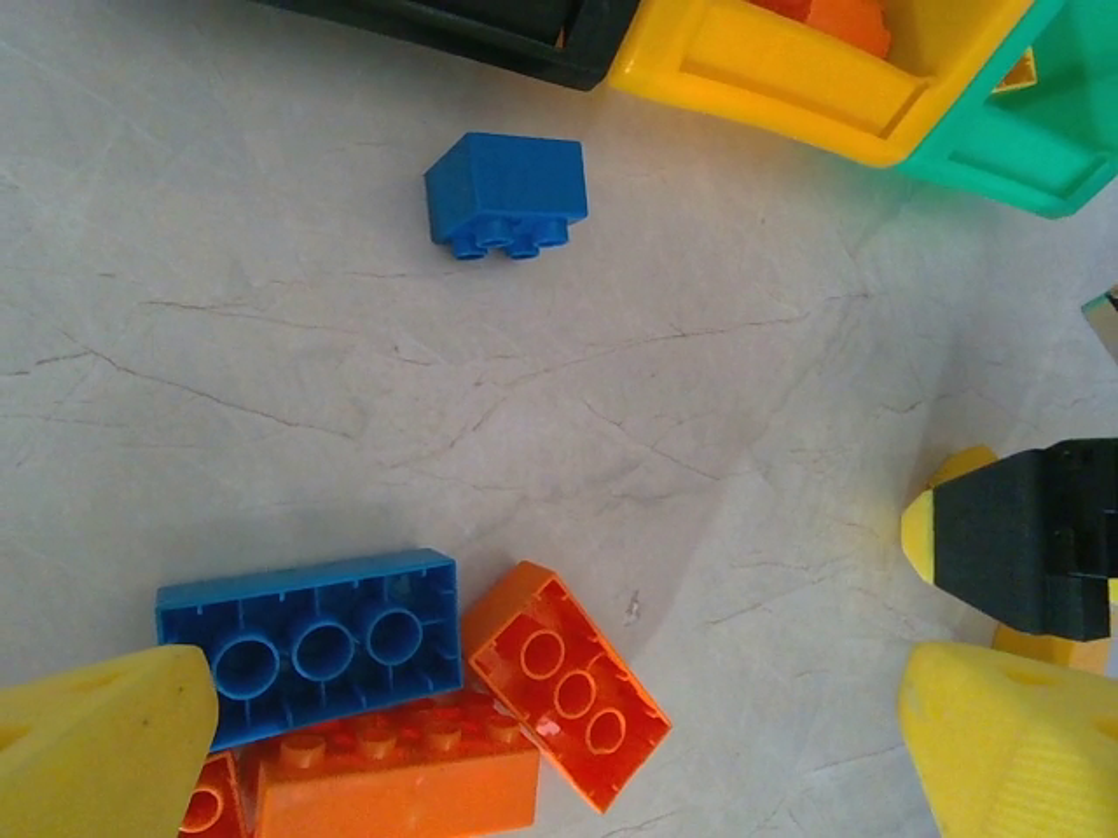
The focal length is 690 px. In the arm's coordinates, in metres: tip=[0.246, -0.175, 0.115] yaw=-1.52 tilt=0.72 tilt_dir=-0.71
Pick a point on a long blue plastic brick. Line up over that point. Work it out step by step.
Long blue plastic brick: pixel (339, 638)
Where the gripper would land: (379, 584)
Offset right in the picture ≈ -0.010 m
Offset up in the picture ≈ -0.012 m
Picture right, in the arm's axes = (cos(yaw), sin(yaw)) = (cos(-1.52), sin(-1.52)) = (0.051, -0.999)
Picture up, in the arm's axes = (-sin(yaw), cos(yaw)) = (0.999, 0.051)
Move = offset right × picture right + offset up × picture up = -0.010 × (0.051, -0.999) + (-0.012) × (0.999, 0.051) = (-0.012, 0.009) m
Target = tip + move = (0.246, -0.175) + (-0.012, 0.009) = (0.234, -0.166) m
Length of the move = √((-0.012)² + 0.009²) = 0.015 m
Lined up before the move (within 0.02 m)? 0.015 < 0.02, so yes
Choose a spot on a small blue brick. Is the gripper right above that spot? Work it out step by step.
Small blue brick: pixel (510, 192)
Where the gripper would land: (379, 584)
Offset right in the picture ≈ 0.027 m
Offset up in the picture ≈ 0.093 m
Picture right, in the arm's axes = (cos(yaw), sin(yaw)) = (cos(-1.52), sin(-1.52)) = (0.051, -0.999)
Picture up, in the arm's axes = (-sin(yaw), cos(yaw)) = (0.999, 0.051)
Move = offset right × picture right + offset up × picture up = 0.027 × (0.051, -0.999) + 0.093 × (0.999, 0.051) = (0.094, -0.022) m
Target = tip + move = (0.246, -0.175) + (0.094, -0.022) = (0.340, -0.197) m
Length of the move = √(0.094² + (-0.022)²) = 0.097 m
Lined up (within 0.02 m)? 0.097 ≥ 0.02, so no
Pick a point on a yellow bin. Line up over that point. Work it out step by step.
Yellow bin: pixel (731, 60)
Where the gripper would land: (379, 584)
Offset right in the picture ≈ 0.086 m
Offset up in the picture ≈ 0.136 m
Picture right, in the arm's axes = (cos(yaw), sin(yaw)) = (cos(-1.52), sin(-1.52)) = (0.051, -0.999)
Picture up, in the arm's axes = (-sin(yaw), cos(yaw)) = (0.999, 0.051)
Move = offset right × picture right + offset up × picture up = 0.086 × (0.051, -0.999) + 0.136 × (0.999, 0.051) = (0.140, -0.079) m
Target = tip + move = (0.246, -0.175) + (0.140, -0.079) = (0.386, -0.254) m
Length of the move = √(0.140² + (-0.079)²) = 0.161 m
Lined up before the move (within 0.02 m)? 0.161 ≥ 0.02, so no
